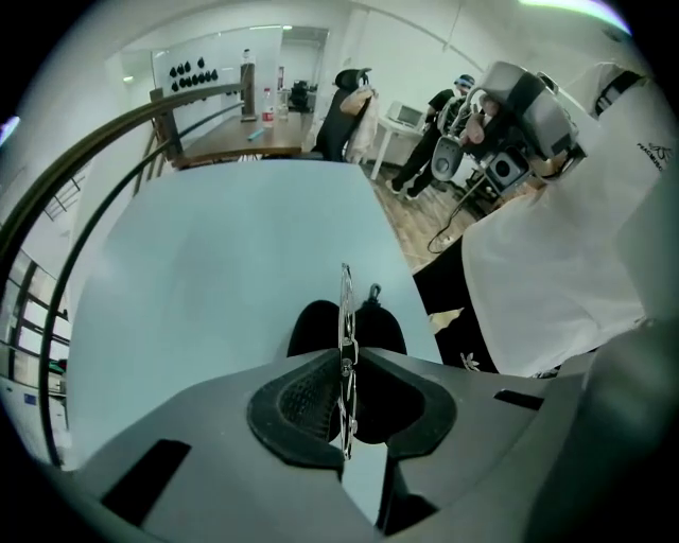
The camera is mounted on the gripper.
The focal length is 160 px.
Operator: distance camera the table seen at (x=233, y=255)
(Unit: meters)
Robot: ~0.240 m.
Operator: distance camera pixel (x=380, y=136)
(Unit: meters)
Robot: ~1.667 m.
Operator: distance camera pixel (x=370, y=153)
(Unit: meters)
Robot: ~1.948 m.
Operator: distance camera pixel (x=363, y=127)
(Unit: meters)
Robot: ~0.666 m.
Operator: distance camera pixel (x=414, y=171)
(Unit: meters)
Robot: ~1.445 m.
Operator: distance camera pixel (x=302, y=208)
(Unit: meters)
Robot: ~0.322 m.
